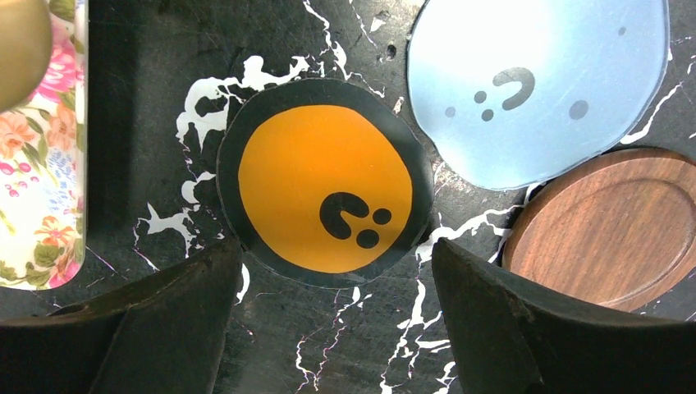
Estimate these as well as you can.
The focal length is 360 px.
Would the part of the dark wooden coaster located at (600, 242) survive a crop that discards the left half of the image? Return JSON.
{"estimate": "yes"}
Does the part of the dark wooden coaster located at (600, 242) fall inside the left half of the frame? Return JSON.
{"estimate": "no"}
